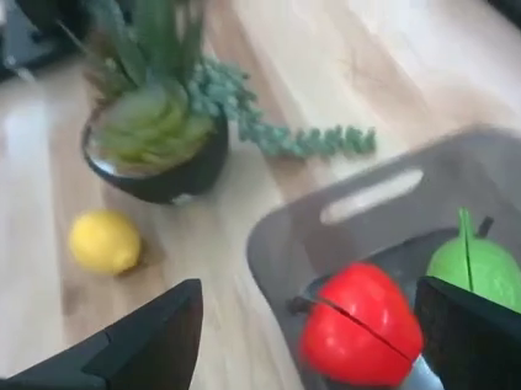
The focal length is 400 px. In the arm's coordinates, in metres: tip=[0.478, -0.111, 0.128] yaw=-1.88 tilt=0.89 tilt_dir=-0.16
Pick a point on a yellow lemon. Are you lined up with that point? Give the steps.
Yellow lemon: at (105, 245)
Spot straight below the gripper: (331, 357)
Gap right in the image: about -0.140 m
Gap up in the image: about 0.079 m
Image right, in the arm's axes = (cos(yaw), sin(yaw)) = (cos(-1.88), sin(-1.88)) = (-0.304, -0.953)
Image up, in the arm's axes = (-sin(yaw), cos(yaw)) = (0.953, -0.304)
Move = gap right * image right + gap up * image up = -0.140 * (-0.304, -0.953) + 0.079 * (0.953, -0.304) = (0.118, 0.109) m
Target = tip + move = (0.478, -0.111) + (0.118, 0.109) = (0.596, -0.002) m
Distance to move = sqrt(0.118^2 + 0.109^2) = 0.161 m
Lined up (within 0.02 m)? 0.161 >= 0.02, so no
